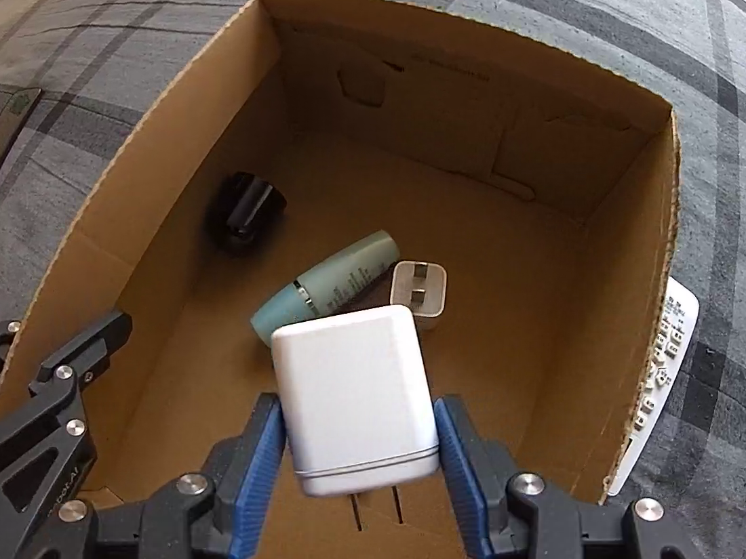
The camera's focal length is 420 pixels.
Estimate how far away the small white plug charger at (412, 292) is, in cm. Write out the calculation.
True span ≈ 2.7 cm
Edge pixels: (390, 289), (445, 298)
Apparent span = √((445 − 390)² + (298 − 289)²) = 56 px
Depth = focal length × true span ÷ apparent span = 420 × 2.7 ÷ 56 = 20.2 cm
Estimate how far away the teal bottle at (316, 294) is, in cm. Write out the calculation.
True span ≈ 8.7 cm
Edge pixels: (256, 332), (396, 245)
Apparent span = √((396 − 256)² + (332 − 245)²) = 165 px
Depth = focal length × true span ÷ apparent span = 420 × 8.7 ÷ 165 = 22.1 cm
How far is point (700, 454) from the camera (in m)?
0.181
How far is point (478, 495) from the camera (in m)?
0.074
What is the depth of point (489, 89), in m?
0.179
